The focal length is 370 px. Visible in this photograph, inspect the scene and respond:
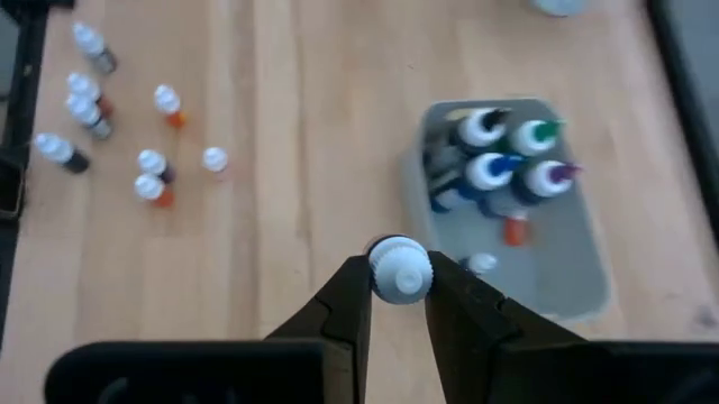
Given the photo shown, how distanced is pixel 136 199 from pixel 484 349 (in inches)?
12.90

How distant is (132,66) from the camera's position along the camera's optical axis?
337mm

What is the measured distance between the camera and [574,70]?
0.461 meters

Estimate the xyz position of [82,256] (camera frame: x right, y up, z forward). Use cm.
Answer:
(-22.4, -4.2, 29.1)

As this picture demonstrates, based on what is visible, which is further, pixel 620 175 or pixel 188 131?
pixel 620 175

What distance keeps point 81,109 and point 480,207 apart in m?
0.362

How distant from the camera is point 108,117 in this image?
0.322m

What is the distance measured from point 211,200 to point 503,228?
0.949 feet

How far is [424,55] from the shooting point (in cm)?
41.5

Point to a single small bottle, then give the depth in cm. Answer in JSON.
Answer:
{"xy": [398, 269], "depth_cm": 8.8}

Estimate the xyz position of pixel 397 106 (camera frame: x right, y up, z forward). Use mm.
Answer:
(39, 105, 390)

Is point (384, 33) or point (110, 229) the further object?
point (384, 33)

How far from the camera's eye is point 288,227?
0.334 metres

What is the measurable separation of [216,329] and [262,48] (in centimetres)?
27.3

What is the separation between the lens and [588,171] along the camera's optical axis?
426mm

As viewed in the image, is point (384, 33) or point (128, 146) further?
point (384, 33)

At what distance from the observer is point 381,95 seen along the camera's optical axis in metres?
0.389

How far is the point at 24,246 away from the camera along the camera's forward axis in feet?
0.931
